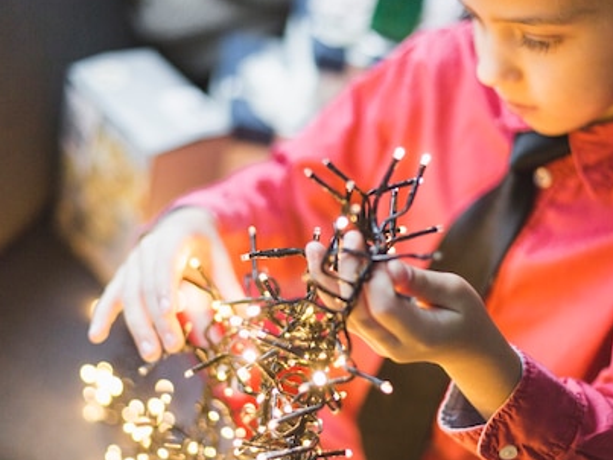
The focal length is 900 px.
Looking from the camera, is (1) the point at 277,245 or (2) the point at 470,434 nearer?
(2) the point at 470,434

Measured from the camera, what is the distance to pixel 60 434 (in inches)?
38.7

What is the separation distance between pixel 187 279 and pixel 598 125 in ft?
1.37

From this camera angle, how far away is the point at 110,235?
3.84 ft

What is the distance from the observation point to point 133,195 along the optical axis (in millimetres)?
1152

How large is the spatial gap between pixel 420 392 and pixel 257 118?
1.64 feet

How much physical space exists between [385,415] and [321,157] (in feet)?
0.97

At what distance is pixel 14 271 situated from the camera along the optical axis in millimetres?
1136

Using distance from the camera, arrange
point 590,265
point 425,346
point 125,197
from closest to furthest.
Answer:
point 425,346 < point 590,265 < point 125,197

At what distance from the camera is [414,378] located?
907 millimetres

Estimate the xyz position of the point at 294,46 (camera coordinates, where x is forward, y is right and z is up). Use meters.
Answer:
(1.33, -0.02, 0.27)

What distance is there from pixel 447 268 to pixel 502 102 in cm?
19

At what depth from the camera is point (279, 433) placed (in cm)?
59

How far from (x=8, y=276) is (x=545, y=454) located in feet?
2.31

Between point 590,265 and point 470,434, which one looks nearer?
point 470,434

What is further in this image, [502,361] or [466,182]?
[466,182]

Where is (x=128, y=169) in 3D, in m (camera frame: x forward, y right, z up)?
(1.14, -0.23, 0.08)

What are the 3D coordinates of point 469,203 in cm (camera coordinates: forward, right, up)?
(94, 17, 3)

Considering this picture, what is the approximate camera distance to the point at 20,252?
117 cm

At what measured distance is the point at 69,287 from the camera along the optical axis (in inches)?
45.2

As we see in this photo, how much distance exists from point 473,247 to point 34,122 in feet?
1.85

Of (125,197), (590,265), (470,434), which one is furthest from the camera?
(125,197)

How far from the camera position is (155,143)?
111cm
